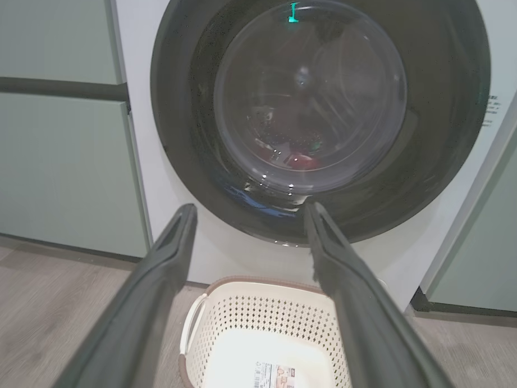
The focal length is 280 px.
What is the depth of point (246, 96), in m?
0.459
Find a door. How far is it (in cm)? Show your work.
Pixel: (451, 96)
Edges: (153, 115), (484, 115)
Apparent span = 484 - 153 = 331 px
Real span: about 47.2 cm
Depth = focal length * real span / apparent span = 280 * 47.2 / 331 = 39.9 cm
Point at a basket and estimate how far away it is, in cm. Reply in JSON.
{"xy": [260, 315], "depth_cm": 58.6}
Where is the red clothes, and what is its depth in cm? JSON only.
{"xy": [301, 162], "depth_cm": 50.2}
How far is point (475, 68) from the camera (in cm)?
34.1
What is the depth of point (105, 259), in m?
0.783
